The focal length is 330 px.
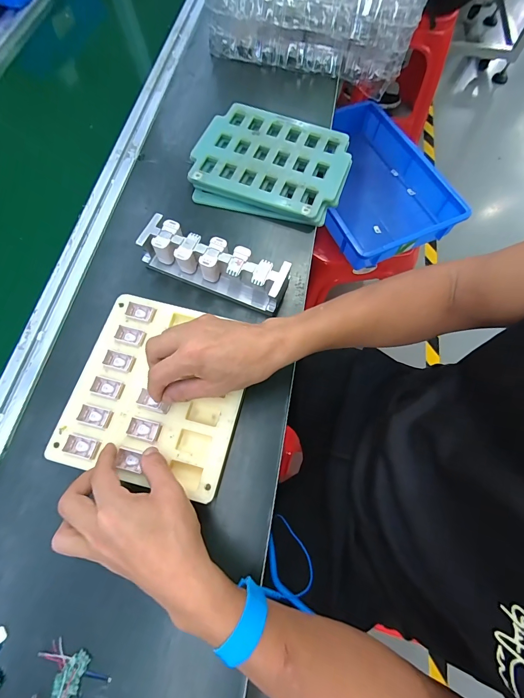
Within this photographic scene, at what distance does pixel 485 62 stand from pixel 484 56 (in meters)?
0.048

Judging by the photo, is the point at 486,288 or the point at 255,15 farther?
the point at 255,15

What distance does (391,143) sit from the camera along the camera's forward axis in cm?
84.0

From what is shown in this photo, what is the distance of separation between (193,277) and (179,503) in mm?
272

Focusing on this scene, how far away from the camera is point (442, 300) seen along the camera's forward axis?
0.326 meters

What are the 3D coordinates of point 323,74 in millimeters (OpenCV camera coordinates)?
(114, -510, 604)

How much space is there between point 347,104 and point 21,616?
1.135m

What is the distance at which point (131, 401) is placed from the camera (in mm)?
352

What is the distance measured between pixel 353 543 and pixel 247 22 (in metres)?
0.816

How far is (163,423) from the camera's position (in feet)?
1.136

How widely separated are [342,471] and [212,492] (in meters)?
0.179

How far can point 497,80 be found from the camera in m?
1.862

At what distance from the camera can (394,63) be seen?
1.891 ft

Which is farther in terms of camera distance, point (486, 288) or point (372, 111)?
point (372, 111)

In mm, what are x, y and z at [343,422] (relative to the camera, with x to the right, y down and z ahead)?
(129, 116, 513)

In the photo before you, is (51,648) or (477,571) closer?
(477,571)

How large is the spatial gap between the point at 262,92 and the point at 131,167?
1.092 feet

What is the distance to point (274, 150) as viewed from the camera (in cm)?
50.6

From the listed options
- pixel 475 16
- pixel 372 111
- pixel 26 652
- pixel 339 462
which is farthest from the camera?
pixel 475 16

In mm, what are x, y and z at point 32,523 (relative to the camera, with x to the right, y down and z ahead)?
(-233, 177, 331)

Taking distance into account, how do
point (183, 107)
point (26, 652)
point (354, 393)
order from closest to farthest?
1. point (26, 652)
2. point (354, 393)
3. point (183, 107)

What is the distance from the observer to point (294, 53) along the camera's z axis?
1.977 feet

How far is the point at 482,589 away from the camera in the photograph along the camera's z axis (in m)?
0.227
